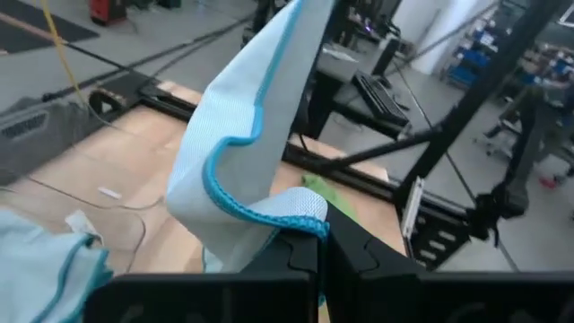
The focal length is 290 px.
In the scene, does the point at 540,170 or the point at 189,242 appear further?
the point at 540,170

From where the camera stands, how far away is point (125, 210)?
1.581 feet

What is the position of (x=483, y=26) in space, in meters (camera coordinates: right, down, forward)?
(3.190, -2.259, 4.705)

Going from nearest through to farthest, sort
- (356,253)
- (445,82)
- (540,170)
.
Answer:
(356,253)
(540,170)
(445,82)

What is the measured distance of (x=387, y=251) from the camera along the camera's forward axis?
66mm

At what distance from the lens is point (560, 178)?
4.005 m

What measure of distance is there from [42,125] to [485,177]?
13.348ft

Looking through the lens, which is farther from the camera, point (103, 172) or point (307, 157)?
point (307, 157)

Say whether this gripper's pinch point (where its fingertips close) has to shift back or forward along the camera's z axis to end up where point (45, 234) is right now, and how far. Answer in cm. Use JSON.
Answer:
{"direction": "forward", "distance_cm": 24.0}

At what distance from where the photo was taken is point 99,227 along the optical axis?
441 millimetres

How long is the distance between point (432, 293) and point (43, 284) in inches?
16.24

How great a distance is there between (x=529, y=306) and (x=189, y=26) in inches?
190.28

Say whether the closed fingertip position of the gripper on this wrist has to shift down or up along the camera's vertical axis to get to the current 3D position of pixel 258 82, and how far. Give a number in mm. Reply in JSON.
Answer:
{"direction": "up", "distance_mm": 50}

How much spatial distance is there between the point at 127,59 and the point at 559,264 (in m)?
4.309

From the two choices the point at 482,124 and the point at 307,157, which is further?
the point at 482,124

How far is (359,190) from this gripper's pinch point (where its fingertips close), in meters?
0.698

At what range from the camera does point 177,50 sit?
3.345 m

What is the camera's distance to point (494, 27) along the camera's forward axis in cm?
462.5

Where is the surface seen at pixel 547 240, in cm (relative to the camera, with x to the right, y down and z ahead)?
(244.1, 72.4, 271.4)

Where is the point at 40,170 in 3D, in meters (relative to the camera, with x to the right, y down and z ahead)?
(-0.418, 0.010, 0.483)

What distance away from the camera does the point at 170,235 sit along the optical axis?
1.560 feet

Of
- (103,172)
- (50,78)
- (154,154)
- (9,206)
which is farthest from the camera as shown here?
(50,78)

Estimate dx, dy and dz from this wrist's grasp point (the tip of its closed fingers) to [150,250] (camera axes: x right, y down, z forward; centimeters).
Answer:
(-22.3, 11.3, 33.2)

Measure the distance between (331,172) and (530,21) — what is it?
0.498 m

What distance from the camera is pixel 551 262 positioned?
2.428 metres

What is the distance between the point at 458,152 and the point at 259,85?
4278 mm

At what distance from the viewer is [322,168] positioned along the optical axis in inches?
29.93
